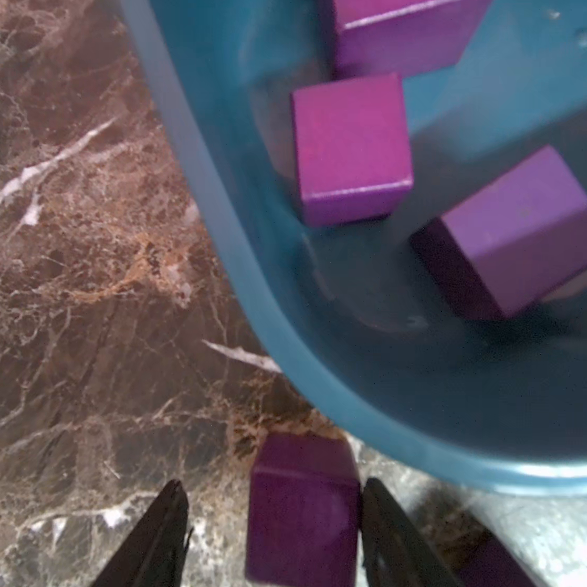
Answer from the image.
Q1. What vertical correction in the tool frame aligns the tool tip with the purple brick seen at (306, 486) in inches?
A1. 0.4 inches up

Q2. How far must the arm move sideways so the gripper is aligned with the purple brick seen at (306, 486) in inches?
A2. 0.3 inches right

